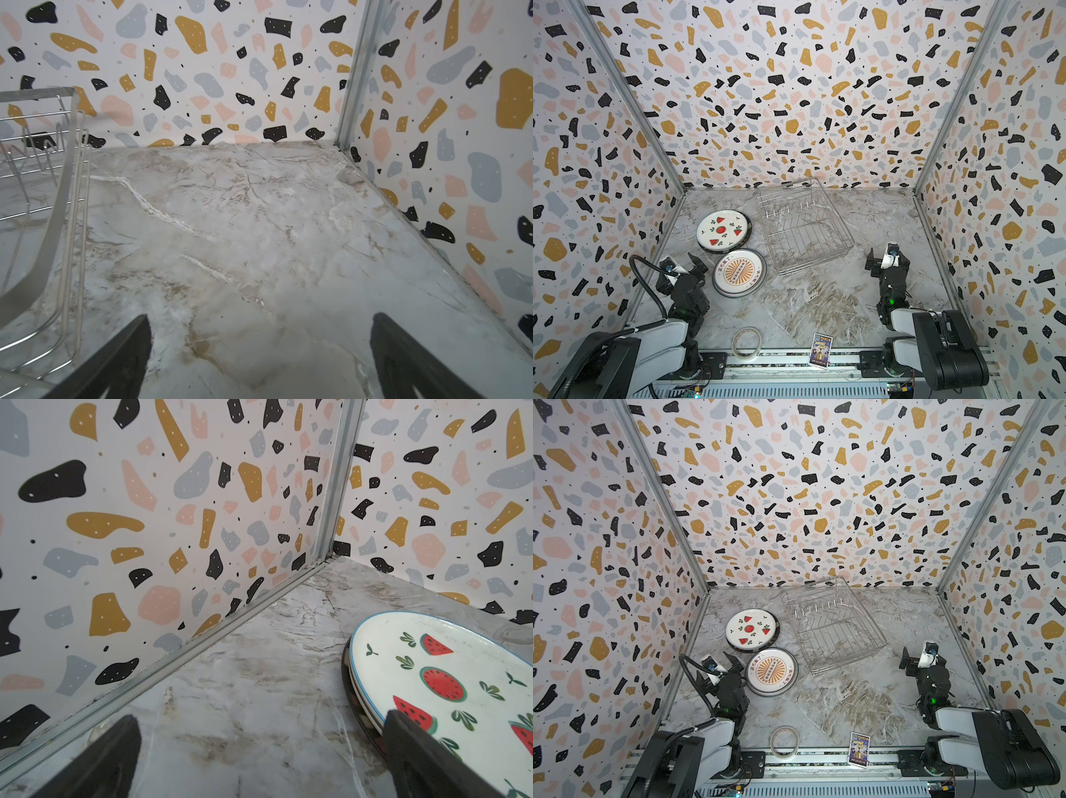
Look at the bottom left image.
sideways offset of the watermelon plate at (487, 680) from fingertips: Right by 0.24 m
